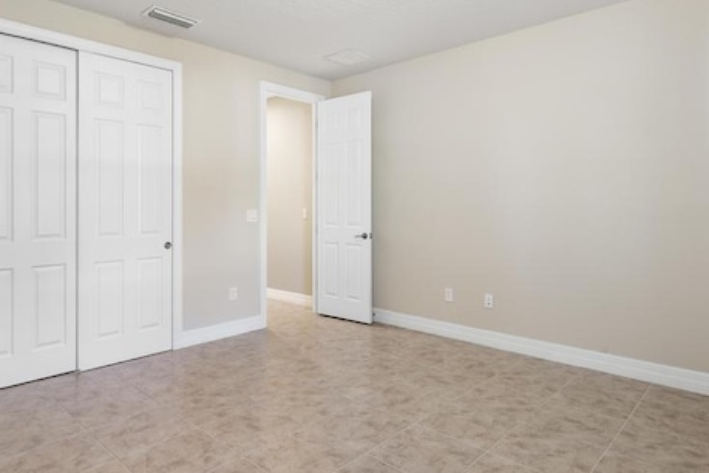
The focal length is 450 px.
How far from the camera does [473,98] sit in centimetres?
421

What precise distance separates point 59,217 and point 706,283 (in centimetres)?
457

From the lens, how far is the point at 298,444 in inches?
95.5

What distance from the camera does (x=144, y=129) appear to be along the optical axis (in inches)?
147

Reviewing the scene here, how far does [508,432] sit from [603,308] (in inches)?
60.0

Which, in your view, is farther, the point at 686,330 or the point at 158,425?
the point at 686,330

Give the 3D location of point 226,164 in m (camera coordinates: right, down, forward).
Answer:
(-1.25, -0.70, 4.34)

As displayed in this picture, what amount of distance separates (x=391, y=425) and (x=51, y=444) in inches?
71.9

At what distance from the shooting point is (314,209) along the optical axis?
5.34 meters

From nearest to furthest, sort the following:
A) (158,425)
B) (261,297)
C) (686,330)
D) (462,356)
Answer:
(158,425)
(686,330)
(462,356)
(261,297)

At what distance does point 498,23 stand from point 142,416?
388 cm

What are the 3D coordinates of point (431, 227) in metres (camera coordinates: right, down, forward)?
(0.77, -0.09, 4.57)

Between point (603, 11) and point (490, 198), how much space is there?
1.66 m

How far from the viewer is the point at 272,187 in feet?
20.4

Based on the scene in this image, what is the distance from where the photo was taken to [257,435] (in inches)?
99.0

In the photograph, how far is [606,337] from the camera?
3557mm

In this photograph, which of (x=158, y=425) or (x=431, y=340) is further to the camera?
(x=431, y=340)

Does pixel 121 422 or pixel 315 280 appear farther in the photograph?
pixel 315 280

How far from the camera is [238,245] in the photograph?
4477 millimetres

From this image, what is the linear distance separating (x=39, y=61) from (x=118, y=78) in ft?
1.79

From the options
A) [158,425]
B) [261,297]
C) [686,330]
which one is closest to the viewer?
[158,425]

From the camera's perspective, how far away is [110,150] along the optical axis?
354cm

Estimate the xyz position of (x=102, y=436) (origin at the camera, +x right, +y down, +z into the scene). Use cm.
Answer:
(-138, 109, 247)
